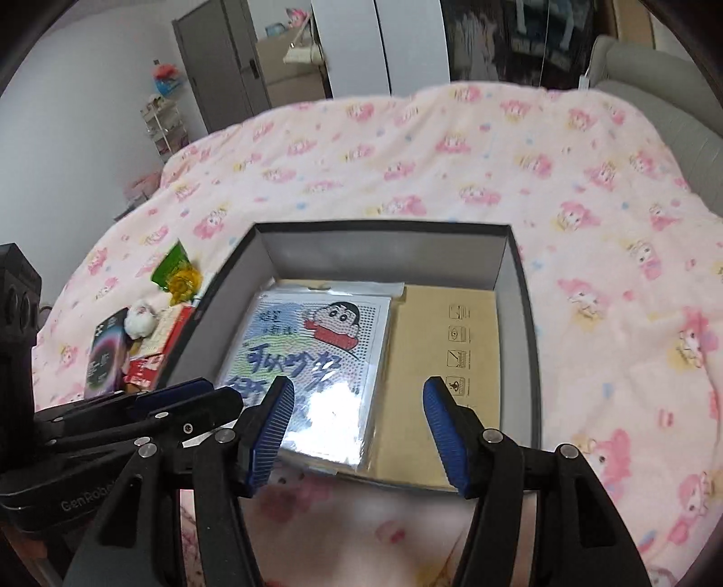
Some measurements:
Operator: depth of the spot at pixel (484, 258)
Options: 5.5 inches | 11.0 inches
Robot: 11.0 inches
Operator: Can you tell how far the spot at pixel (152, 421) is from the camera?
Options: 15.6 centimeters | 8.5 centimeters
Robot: 8.5 centimeters
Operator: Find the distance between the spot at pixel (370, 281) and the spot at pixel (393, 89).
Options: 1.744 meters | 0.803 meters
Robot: 1.744 meters
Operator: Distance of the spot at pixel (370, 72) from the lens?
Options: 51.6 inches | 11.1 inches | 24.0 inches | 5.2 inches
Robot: 51.6 inches
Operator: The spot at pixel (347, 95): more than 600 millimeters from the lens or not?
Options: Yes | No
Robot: Yes
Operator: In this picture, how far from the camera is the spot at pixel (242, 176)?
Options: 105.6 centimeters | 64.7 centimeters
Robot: 64.7 centimeters
